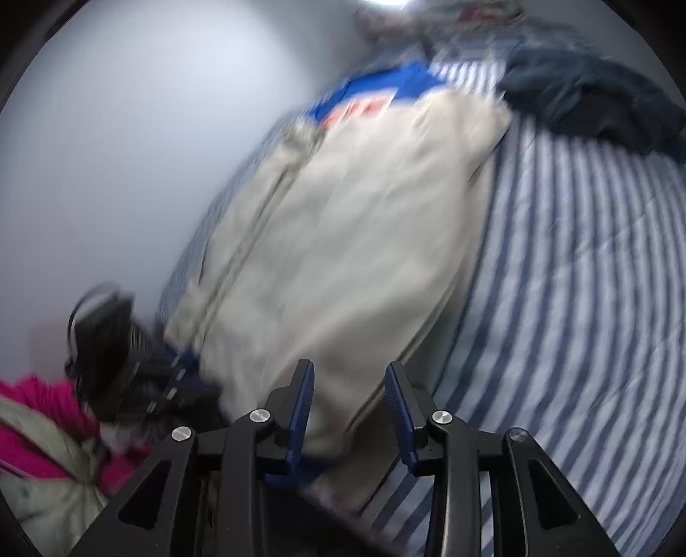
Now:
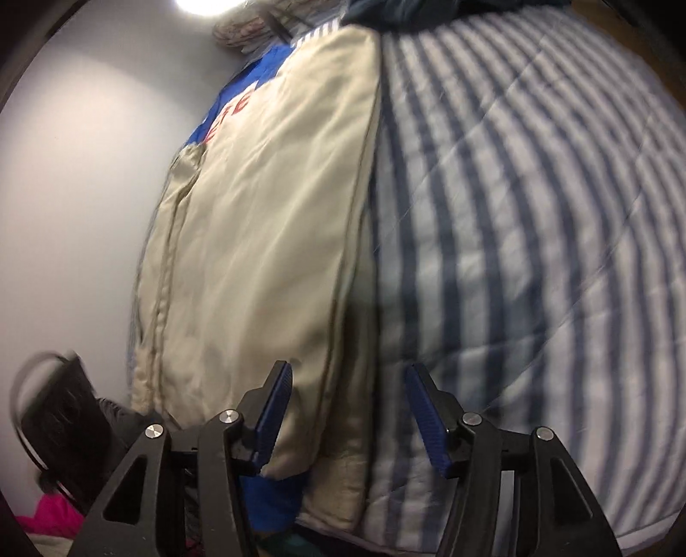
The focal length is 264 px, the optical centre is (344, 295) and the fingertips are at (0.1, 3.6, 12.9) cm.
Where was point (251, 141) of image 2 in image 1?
[378, 161]
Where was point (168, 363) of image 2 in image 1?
[225, 318]
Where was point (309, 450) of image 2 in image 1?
[343, 443]
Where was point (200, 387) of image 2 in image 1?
[260, 359]
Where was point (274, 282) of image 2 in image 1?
[371, 311]
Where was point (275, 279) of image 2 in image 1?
[373, 310]
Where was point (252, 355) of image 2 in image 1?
[327, 357]
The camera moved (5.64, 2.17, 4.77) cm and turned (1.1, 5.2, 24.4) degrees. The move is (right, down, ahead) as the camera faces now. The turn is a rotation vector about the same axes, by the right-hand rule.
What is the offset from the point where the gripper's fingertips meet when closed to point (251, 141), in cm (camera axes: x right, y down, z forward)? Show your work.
Match in image 1: (378, 161)
Lens distortion: too large to triangulate
Depth ≈ 24.9 cm
Right of the camera ≈ -10.4 cm
Down from the camera ≈ -17.4 cm
From the fingertips = (right, down, depth) - fingertips = (-10.4, -17.4, 24.9) - (0.1, 3.6, 12.9) = (-10.5, -21.0, 12.0) cm
Between the fingers? no
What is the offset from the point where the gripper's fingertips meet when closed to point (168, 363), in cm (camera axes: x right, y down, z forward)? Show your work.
Match in image 1: (225, 318)
Lens distortion: too large to triangulate
Depth ≈ 26.2 cm
Right of the camera ≈ -21.4 cm
Down from the camera ≈ 8.3 cm
From the fingertips = (right, down, depth) - fingertips = (-21.4, 8.3, 26.2) - (0.1, 3.6, 12.9) = (-21.5, 4.7, 13.3) cm
Between the fingers? no
